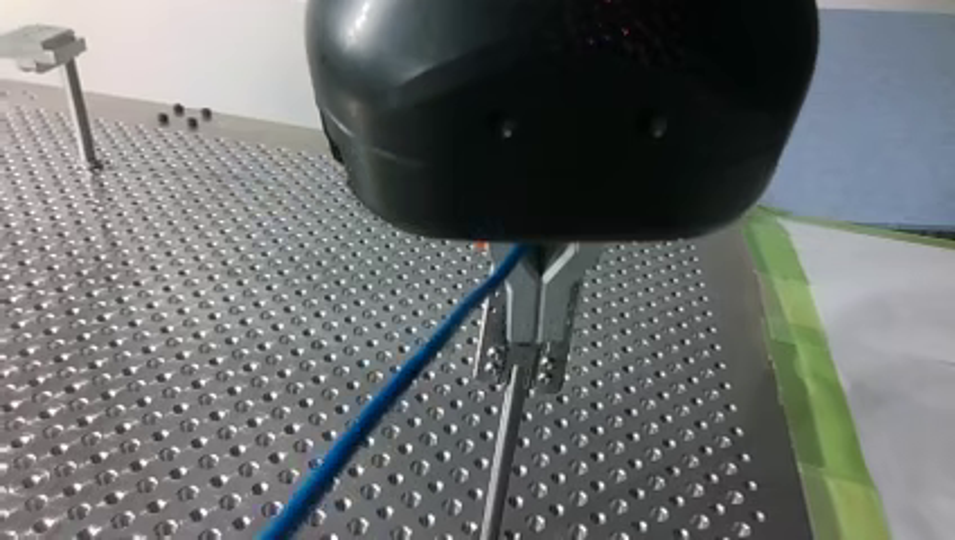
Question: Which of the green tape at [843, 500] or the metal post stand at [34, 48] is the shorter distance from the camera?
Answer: The green tape.

